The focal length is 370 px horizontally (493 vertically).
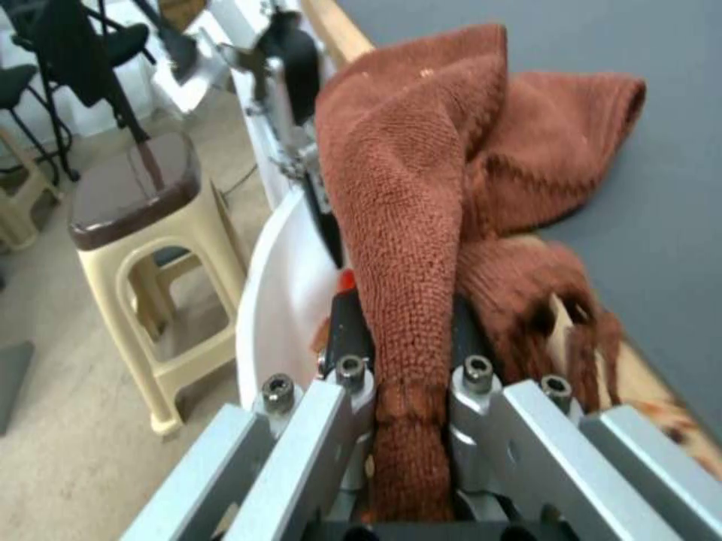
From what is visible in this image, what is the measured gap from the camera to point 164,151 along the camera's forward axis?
0.900 metres

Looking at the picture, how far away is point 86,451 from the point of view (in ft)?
3.307

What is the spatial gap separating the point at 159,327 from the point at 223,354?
317 millimetres

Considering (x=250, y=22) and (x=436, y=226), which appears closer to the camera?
(x=436, y=226)

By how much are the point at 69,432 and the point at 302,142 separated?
1215mm

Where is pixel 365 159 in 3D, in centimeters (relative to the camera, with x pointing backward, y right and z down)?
(-12.0, 0.1, -2.9)

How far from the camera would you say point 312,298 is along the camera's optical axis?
287mm

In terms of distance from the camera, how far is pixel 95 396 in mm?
1110

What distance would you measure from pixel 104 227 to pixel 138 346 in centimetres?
24.2

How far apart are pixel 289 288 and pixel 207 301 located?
1091mm

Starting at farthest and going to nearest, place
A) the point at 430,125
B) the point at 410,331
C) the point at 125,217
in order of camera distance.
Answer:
the point at 125,217 > the point at 430,125 > the point at 410,331

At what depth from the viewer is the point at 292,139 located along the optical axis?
24.7cm

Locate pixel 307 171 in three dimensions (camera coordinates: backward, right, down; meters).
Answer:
(-0.258, -0.039, -0.055)

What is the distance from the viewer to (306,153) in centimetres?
25.2

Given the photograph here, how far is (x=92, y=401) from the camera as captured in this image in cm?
110.1

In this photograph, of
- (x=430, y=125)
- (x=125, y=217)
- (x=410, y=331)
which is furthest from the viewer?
(x=125, y=217)

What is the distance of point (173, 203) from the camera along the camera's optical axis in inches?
32.06

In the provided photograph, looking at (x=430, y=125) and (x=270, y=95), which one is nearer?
(x=430, y=125)

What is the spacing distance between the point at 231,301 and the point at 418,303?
100.3cm

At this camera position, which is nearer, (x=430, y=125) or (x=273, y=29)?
(x=430, y=125)

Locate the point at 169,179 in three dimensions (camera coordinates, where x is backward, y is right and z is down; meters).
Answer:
(-0.815, -0.436, -0.161)

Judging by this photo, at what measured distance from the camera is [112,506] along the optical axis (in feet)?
2.978
